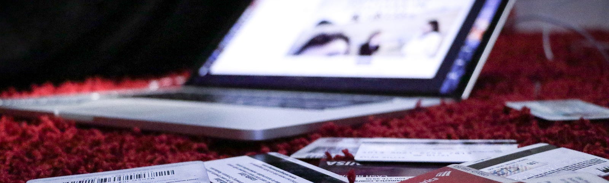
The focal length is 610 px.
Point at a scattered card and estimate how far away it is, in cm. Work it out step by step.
Location: (432, 149)
Opposite edges: (356, 153), (517, 147)
Size in the image = sqrt((517 - 356)^2 + (153 - 147)^2) = 161 px
True size: about 6.9 cm
Distance from the camera = focal length * true size / size in the image = 610 * 6.9 / 161 = 26.1 cm
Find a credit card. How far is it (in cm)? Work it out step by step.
Location: (356, 143)
Opposite edges: (290, 155), (515, 141)
Size in the image = sqrt((515 - 290)^2 + (155 - 141)^2) = 225 px
True size: about 10.2 cm
Distance from the camera = focal length * true size / size in the image = 610 * 10.2 / 225 = 27.7 cm
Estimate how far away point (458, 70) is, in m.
0.376
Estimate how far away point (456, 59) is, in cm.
37.4
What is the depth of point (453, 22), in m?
0.386
